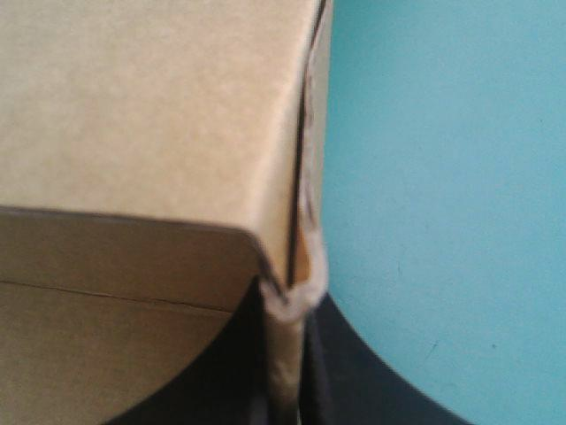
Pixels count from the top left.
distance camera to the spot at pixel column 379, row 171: 0.337 m
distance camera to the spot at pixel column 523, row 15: 0.364 m
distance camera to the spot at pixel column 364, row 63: 0.368 m
